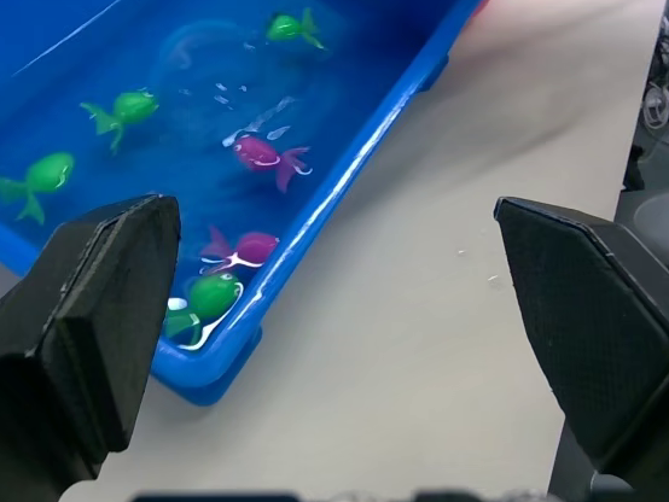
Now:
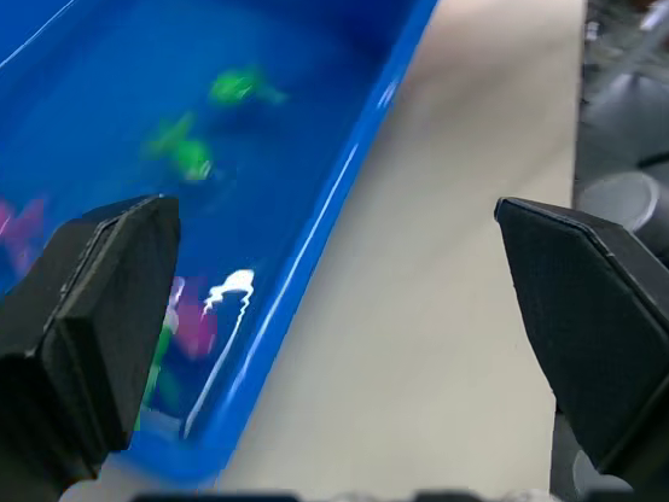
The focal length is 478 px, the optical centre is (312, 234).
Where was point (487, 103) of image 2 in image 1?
[545, 99]
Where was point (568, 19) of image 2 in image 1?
[647, 20]
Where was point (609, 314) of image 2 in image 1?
on the gripper
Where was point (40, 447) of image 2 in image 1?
on the gripper
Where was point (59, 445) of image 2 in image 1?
on the gripper
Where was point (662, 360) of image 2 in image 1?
on the gripper
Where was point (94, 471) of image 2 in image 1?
on the gripper
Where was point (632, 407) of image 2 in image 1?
on the gripper
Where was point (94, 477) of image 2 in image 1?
on the gripper
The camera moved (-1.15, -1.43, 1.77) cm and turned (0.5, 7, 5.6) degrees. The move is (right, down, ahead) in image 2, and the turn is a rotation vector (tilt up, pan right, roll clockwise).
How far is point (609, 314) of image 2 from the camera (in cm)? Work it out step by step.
Match in image 1: it moves with the camera, so can't triangulate
Estimated depth ≈ 6.6 cm
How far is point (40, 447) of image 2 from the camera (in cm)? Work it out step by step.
Match in image 1: it moves with the camera, so can't triangulate
Estimated depth ≈ 5.9 cm
